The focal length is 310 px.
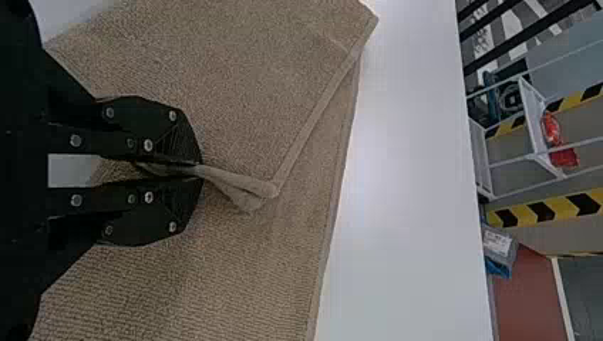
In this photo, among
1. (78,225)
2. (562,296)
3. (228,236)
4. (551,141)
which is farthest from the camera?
(562,296)

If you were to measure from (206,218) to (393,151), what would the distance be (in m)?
0.217

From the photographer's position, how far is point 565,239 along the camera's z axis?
1939 millimetres

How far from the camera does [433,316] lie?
28.8cm

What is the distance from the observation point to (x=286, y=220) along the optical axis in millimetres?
229

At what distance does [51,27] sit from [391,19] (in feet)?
1.291

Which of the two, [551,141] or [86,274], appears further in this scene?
[551,141]

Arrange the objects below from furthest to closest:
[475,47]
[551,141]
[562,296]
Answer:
[475,47], [562,296], [551,141]

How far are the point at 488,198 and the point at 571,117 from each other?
649 millimetres

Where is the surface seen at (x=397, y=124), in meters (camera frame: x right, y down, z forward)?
(0.106, -0.052, 0.360)

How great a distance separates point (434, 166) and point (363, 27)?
0.603 feet

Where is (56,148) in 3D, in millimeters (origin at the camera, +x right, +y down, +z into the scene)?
(-91, -8, 112)

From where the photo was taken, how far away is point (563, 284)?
7.517 feet

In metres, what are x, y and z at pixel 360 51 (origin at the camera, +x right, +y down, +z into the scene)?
(0.059, -0.127, 0.334)

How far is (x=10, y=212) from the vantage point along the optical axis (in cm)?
9.6

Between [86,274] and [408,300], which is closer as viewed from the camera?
[86,274]

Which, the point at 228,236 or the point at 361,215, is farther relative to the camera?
the point at 361,215

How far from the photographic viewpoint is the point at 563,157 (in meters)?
1.557

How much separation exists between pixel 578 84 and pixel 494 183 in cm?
74.8

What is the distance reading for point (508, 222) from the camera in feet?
6.203

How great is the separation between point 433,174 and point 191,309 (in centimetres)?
29.6

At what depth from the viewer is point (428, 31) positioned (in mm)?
490

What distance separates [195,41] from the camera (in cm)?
23.5
